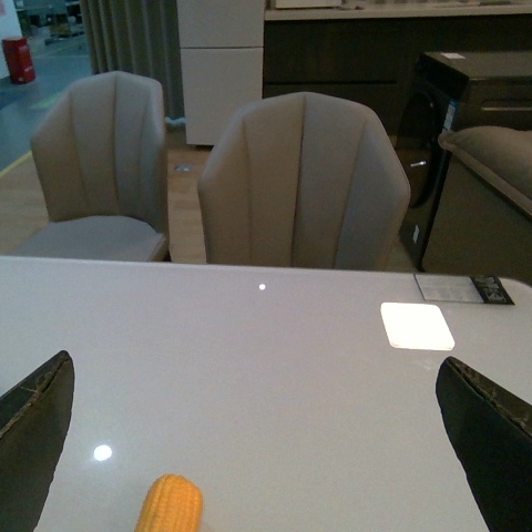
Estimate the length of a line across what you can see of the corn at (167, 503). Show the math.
Physical span ≈ 5.2 cm
Edges: (144, 503), (202, 503)
Span in pixels = 202 - 144 = 58 px
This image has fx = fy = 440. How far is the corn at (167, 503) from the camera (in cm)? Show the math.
Depth = focal length × physical span / span in pixels = 440 × 5.2 / 58 = 39.4 cm
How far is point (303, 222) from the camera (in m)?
1.04
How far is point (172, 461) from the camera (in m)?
0.47
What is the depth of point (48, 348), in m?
0.63
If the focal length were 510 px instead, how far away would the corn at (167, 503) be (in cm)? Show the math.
Depth = focal length × physical span / span in pixels = 510 × 5.2 / 58 = 45.7 cm
